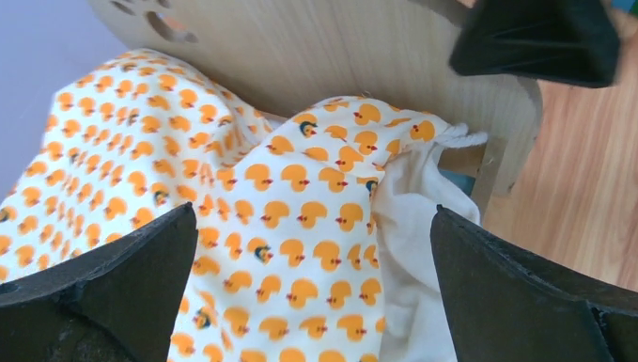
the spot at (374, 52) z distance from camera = 24.4 centimeters
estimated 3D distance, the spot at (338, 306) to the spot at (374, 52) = 14.9 centimeters
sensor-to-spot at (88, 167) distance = 31.0 centimeters
